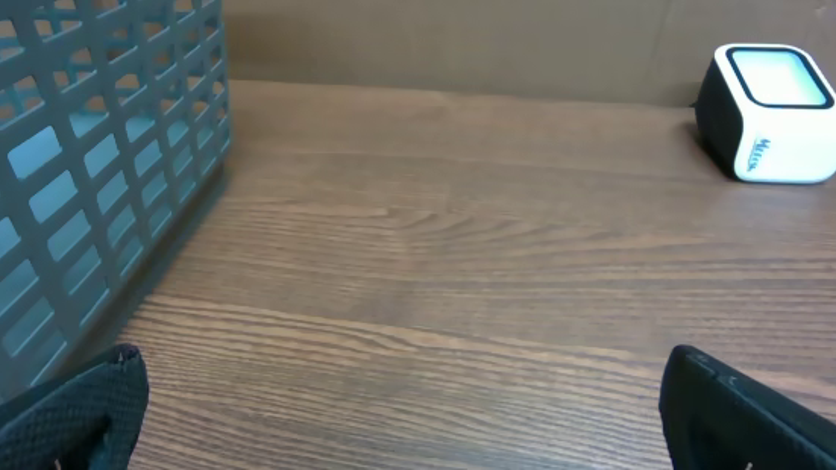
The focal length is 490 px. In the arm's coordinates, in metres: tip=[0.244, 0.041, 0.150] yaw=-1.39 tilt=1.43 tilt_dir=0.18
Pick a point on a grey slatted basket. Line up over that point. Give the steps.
Grey slatted basket: at (69, 93)
Going straight down, the gripper lands: below the image
Gap right in the image ≈ -0.148 m
Gap up in the image ≈ 0.149 m
Image right, in the arm's axes = (cos(yaw), sin(yaw)) = (cos(-1.39), sin(-1.39)) = (0.180, -0.984)
Image up, in the arm's axes = (-sin(yaw), cos(yaw)) = (0.984, 0.180)
Move = gap right · image right + gap up · image up = -0.148 · (0.180, -0.984) + 0.149 · (0.984, 0.180) = (0.120, 0.172) m
Target = tip + move = (0.244, 0.041) + (0.120, 0.172) = (0.364, 0.213) m
Length of the move = √(0.120² + 0.172²) = 0.210 m
Lined up to begin with (within 0.02 m)? 0.210 ≥ 0.02, so no
